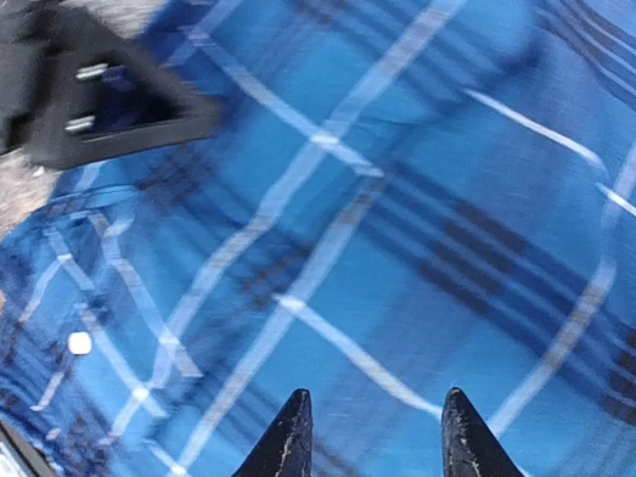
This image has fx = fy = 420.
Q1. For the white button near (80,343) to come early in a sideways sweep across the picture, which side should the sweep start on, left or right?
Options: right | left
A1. left

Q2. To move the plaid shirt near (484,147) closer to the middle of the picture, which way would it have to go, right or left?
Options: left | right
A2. left

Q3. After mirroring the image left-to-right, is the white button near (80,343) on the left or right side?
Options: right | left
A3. right

